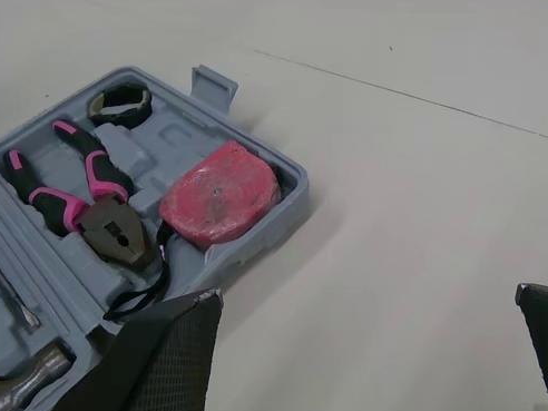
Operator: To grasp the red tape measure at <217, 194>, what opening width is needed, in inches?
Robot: Probably around 2 in.
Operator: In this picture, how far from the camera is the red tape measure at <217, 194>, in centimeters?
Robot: It's about 22 cm away.
